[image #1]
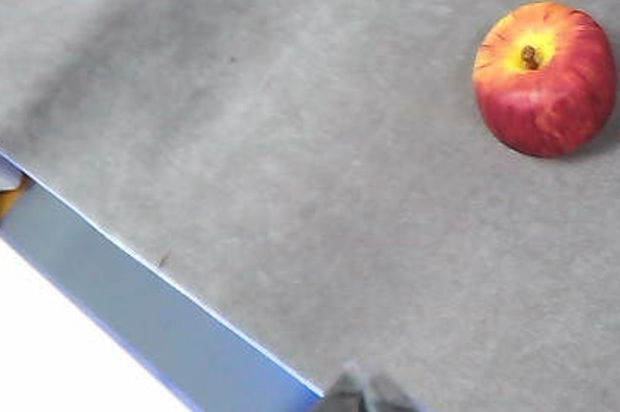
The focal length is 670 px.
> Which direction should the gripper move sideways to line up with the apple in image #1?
right
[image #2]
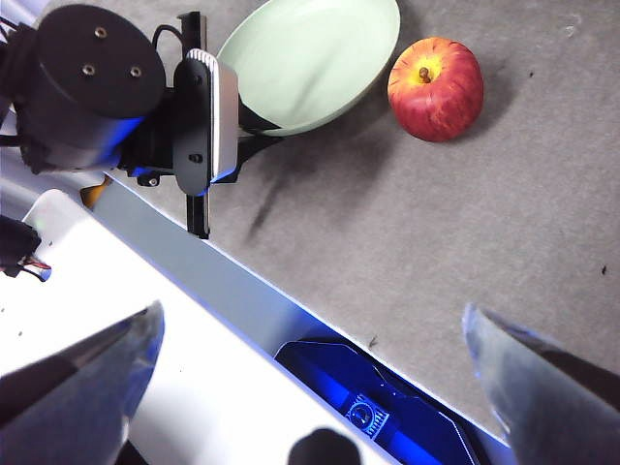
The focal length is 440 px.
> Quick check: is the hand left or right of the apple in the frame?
left
